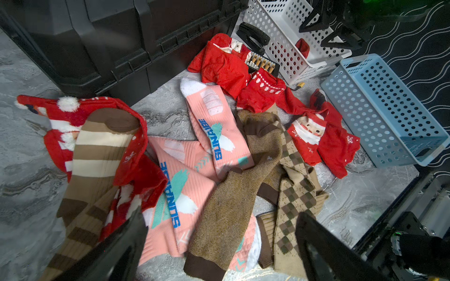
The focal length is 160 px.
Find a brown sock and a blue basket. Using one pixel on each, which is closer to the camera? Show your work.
Brown sock: at (216, 239), depth ≈ 23.1 cm
Blue basket: at (388, 126), depth ≈ 37.3 cm
Depths: 23.1 < 37.3
Answer: brown sock
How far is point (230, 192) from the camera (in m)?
0.26
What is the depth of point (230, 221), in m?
0.24
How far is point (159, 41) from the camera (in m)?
0.24
